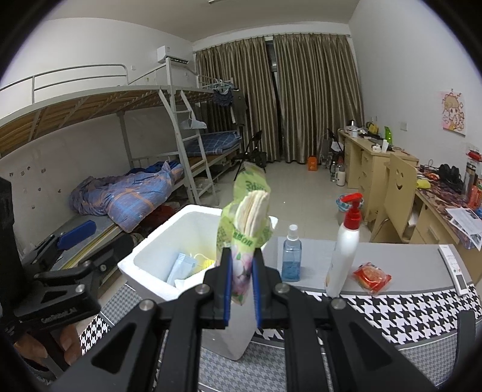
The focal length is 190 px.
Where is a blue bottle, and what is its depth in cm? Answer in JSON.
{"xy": [292, 247], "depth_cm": 31.6}
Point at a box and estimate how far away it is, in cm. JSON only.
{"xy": [191, 232], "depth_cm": 32.4}
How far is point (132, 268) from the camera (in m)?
0.200
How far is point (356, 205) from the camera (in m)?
0.232
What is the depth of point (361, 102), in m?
2.549
